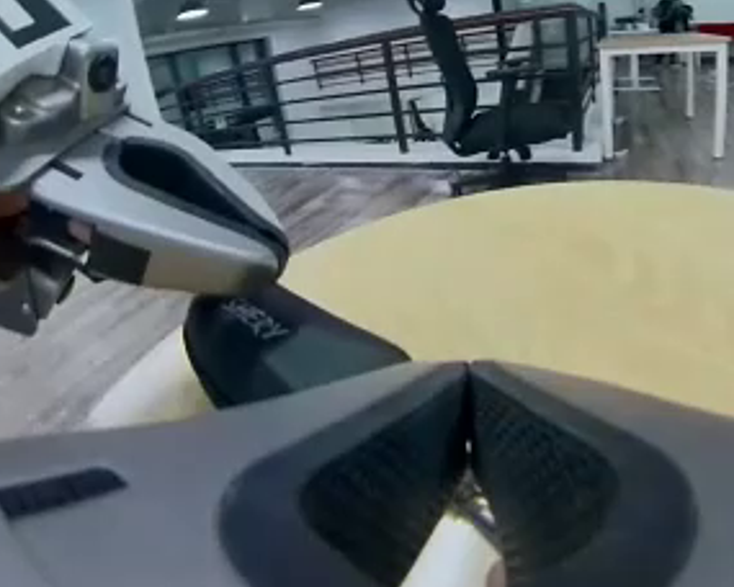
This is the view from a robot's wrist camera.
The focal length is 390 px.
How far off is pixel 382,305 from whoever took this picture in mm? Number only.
288
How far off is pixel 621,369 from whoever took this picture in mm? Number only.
186
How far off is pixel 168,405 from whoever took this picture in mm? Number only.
245
